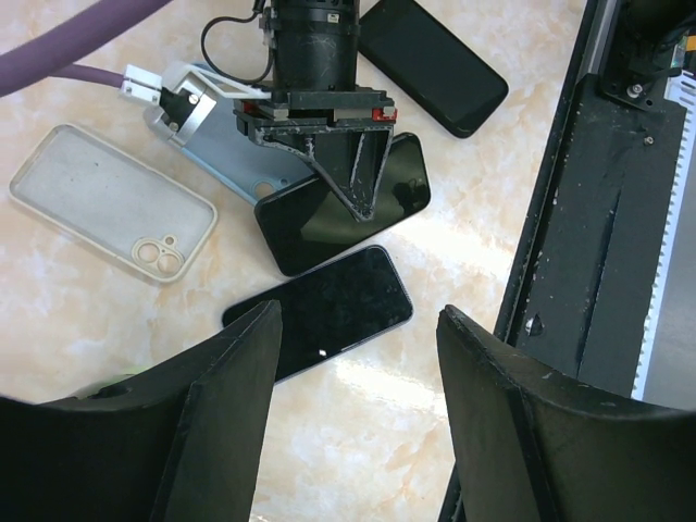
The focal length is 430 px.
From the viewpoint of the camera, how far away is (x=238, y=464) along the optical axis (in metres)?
0.102

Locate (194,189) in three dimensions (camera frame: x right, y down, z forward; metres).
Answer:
(-0.134, -0.060, 0.355)

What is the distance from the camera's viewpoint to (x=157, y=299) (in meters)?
0.335

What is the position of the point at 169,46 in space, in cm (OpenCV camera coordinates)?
(-16.4, -19.1, 37.4)

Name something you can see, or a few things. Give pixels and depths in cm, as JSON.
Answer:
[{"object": "beige marbled desk", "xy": [65, 327], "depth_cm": 32.2}, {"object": "bare black slab phone", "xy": [332, 218], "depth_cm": 34.4}]

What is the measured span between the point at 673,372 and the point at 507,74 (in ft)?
1.057

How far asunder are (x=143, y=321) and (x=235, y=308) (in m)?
0.072

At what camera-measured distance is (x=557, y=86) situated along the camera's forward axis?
1.404 feet

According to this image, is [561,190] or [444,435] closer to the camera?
[444,435]

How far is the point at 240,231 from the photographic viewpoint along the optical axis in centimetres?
35.4

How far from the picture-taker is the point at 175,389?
0.075 meters

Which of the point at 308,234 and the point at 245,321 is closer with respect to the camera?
the point at 245,321

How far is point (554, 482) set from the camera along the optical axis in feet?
0.200

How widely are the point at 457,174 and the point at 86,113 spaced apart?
0.326 meters

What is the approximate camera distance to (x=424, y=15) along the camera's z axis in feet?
1.329

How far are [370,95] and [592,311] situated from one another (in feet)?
0.920

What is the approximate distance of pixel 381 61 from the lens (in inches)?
15.50

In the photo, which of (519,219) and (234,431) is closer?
(234,431)
